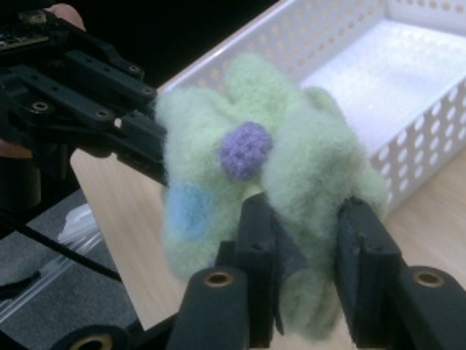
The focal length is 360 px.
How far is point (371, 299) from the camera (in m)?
0.074
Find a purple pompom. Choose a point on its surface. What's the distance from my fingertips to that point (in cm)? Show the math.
Where the fingertips would meet: at (296, 217), depth ≈ 11.2 cm
Purple pompom: at (246, 143), depth ≈ 9.2 cm
Forward = object depth − fingertip depth = 9.2 − 11.2 = -2.0 cm
Right of the fingertips ≈ -1.4 cm
Down from the fingertips ≈ -2.0 cm
Total distance = √(forward² + right² + down²) = √((-2.0)² + (-1.4)² + (-2.0)²) = 3.2 cm
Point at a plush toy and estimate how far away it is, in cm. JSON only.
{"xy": [306, 158], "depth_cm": 8.6}
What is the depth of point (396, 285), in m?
0.070
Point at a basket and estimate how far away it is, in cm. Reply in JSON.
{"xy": [424, 66], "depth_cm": 34.4}
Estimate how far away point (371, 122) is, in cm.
32.6
